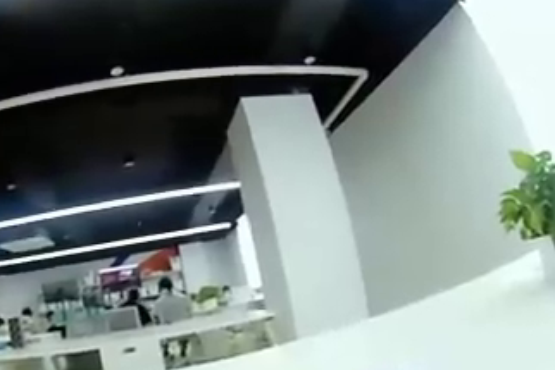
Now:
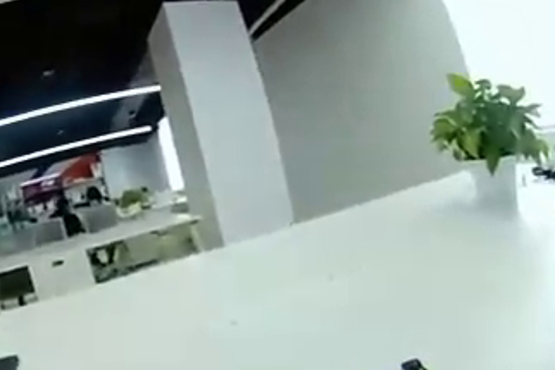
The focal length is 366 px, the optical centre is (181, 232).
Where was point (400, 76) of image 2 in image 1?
[469, 160]
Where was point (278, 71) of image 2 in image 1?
[352, 164]
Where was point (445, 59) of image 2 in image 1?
[507, 136]
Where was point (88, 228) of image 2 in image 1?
[162, 318]
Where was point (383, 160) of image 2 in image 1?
[456, 250]
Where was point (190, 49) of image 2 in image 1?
[267, 142]
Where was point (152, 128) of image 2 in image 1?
[231, 224]
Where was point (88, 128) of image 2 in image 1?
[168, 221]
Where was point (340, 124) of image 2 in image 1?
[414, 216]
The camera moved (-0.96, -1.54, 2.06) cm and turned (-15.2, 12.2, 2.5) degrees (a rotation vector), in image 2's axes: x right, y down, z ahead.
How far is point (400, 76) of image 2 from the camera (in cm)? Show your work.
Match in image 1: (469, 160)
Lens distortion: too large to triangulate
Estimated depth ≈ 205.4 cm
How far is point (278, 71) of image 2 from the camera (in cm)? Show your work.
Match in image 1: (352, 164)
Lens distortion: too large to triangulate
Estimated depth ≈ 337.1 cm
